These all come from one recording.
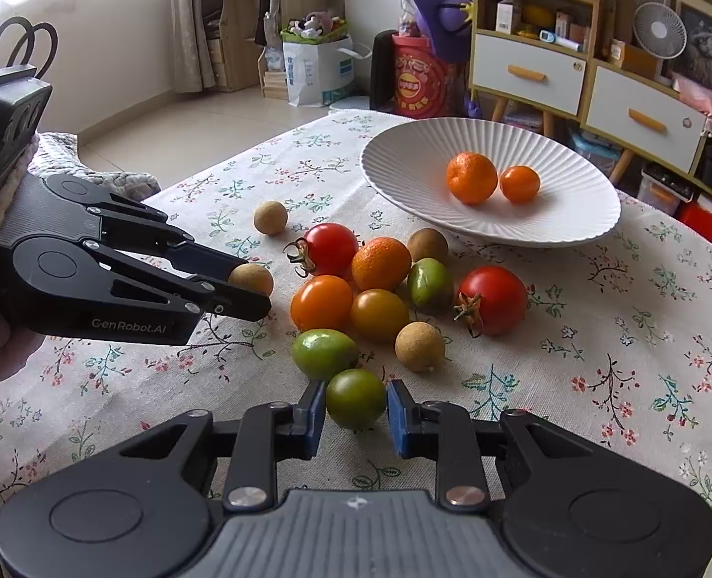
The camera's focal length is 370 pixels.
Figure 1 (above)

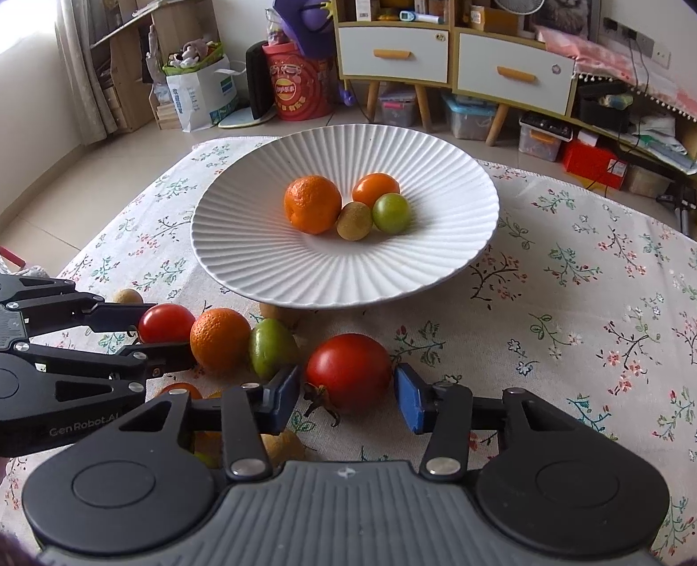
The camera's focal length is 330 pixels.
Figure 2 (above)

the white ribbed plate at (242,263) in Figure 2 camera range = 18.5 cm
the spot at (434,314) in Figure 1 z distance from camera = 20.6 cm
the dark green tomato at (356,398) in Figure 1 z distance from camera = 13.5 cm
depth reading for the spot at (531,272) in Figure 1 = 23.0 cm
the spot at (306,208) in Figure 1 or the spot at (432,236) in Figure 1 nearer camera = the spot at (432,236) in Figure 1
